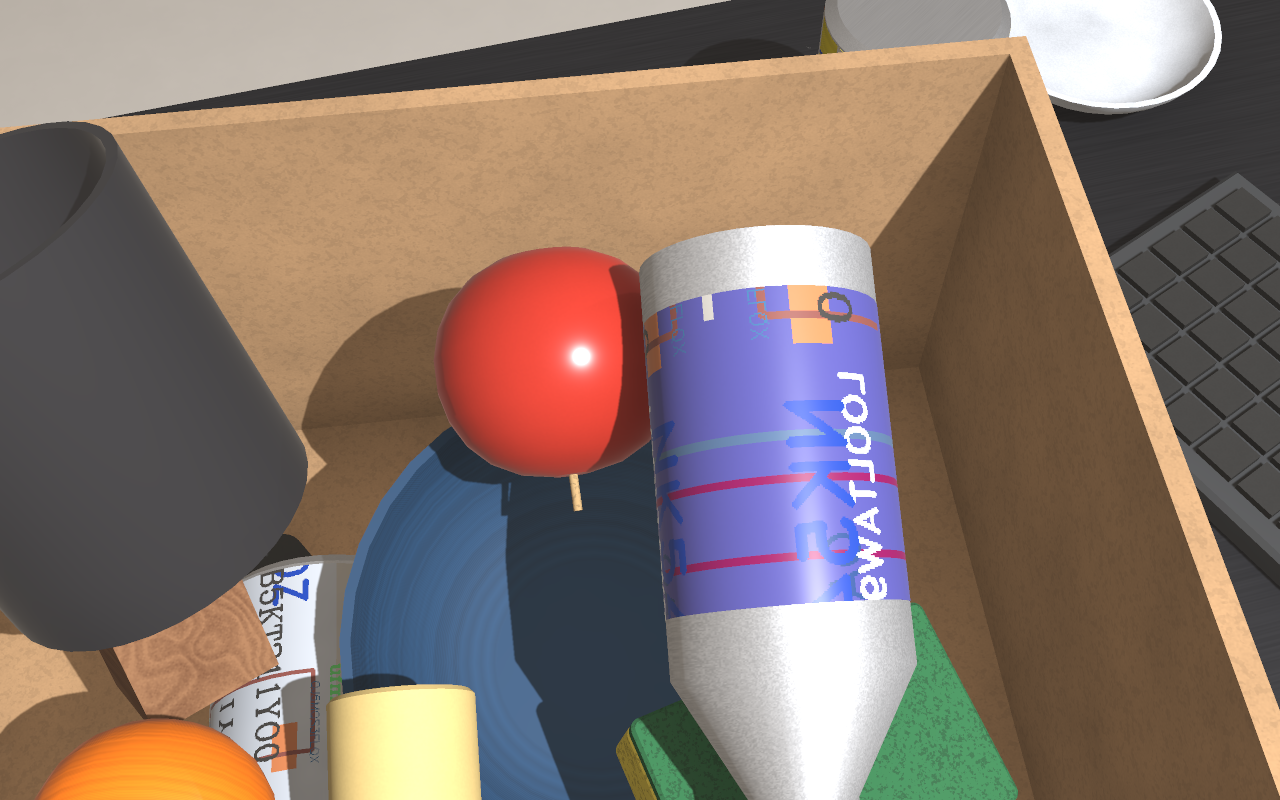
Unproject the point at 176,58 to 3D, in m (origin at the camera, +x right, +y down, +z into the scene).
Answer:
(-0.585, -0.431, 1.737)

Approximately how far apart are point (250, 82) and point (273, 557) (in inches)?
52.77

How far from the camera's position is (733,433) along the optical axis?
0.321 metres

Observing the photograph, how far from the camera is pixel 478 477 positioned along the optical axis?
43.1 centimetres

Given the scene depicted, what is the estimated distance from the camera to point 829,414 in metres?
0.321

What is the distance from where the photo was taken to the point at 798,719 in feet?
1.020

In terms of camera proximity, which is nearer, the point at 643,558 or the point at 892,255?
the point at 643,558

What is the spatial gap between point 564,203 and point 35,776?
26.2 centimetres

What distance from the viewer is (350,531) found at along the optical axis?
511 mm

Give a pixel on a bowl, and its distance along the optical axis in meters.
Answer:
(1118, 50), 0.640 meters

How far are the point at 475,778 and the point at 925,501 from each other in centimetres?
22.9

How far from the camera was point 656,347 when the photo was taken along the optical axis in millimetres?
341

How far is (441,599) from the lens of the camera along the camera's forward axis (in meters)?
0.428

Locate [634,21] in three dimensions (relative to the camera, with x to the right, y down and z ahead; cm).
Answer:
(-0.3, -18.1, 65.9)

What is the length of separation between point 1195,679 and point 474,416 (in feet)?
0.623

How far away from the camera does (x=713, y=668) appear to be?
0.315 metres

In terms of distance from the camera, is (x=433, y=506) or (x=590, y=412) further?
(x=433, y=506)

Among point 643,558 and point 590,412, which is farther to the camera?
point 643,558
